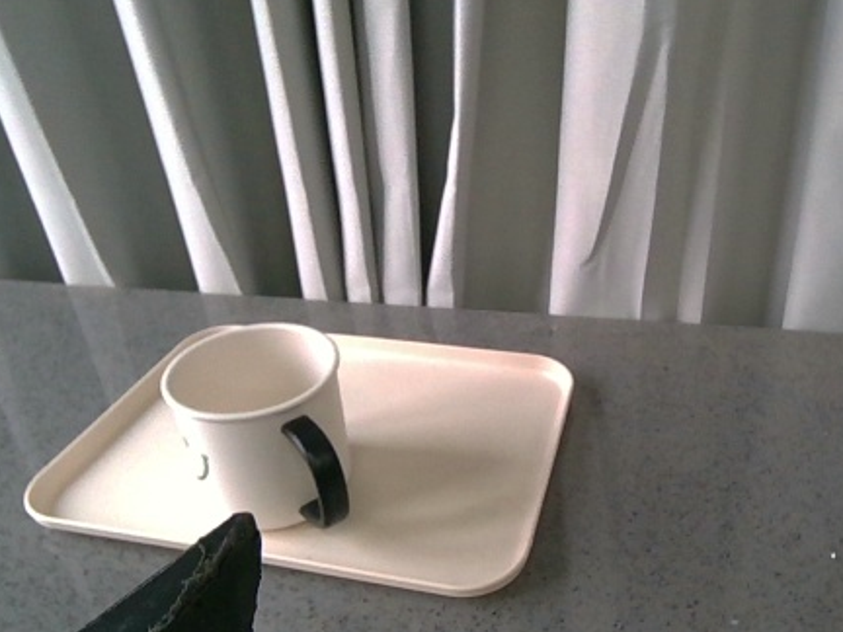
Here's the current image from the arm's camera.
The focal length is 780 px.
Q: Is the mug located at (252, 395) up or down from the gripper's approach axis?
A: Down
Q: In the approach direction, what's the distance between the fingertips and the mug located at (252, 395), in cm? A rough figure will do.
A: 31 centimetres
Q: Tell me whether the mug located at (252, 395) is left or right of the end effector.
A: Left
